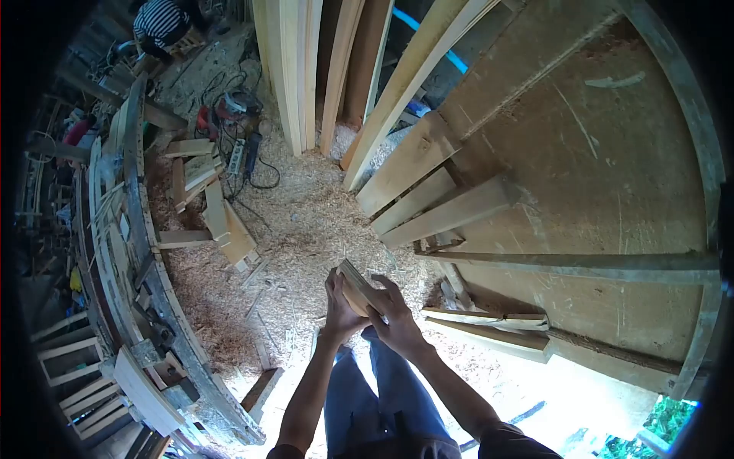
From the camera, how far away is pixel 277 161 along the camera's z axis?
1134 mm

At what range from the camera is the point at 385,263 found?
1.158 meters

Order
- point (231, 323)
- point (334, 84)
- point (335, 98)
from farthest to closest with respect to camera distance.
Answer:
point (231, 323)
point (335, 98)
point (334, 84)

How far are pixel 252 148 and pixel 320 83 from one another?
64.6cm

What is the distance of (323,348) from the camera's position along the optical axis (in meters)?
0.442

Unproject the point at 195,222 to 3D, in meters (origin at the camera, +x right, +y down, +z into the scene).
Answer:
(-1.038, -0.079, 1.063)

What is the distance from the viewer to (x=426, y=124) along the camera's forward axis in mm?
523

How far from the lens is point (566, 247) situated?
0.384m

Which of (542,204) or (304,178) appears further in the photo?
(304,178)

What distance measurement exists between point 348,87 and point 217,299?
128.2 cm

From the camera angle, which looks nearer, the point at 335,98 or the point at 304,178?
the point at 335,98

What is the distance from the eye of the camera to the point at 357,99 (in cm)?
91.3

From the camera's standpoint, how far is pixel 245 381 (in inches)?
40.63

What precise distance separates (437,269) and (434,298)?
6.33 inches

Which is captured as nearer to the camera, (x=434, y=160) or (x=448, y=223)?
(x=434, y=160)

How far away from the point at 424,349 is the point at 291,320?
3.407ft

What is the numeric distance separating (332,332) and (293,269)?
79.3cm

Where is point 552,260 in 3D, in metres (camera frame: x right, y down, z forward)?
(0.328, 0.045, 0.348)

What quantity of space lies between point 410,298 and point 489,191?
848mm

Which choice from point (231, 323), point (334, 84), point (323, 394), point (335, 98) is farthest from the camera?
point (231, 323)

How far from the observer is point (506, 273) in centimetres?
67.3

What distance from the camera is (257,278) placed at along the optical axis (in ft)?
3.859

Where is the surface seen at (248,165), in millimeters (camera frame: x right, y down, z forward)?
(-689, -382, 1105)
